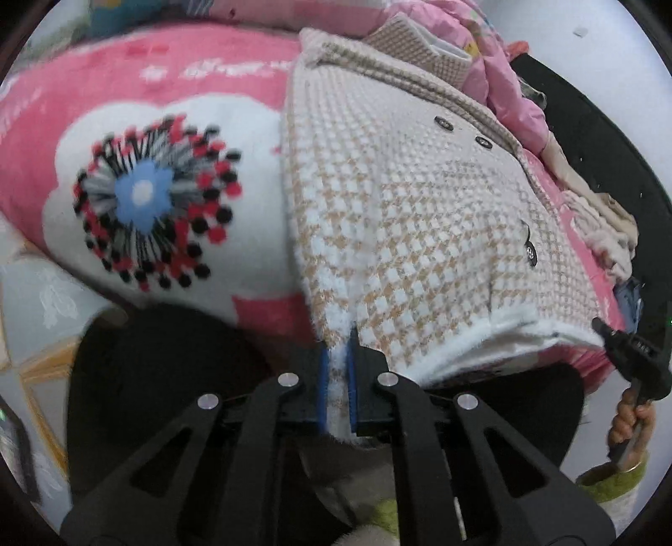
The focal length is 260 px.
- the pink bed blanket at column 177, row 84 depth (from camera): 155 millimetres
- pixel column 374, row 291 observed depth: 128 millimetres
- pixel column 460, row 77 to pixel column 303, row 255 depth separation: 282 millimetres
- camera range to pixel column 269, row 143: 153 millimetres
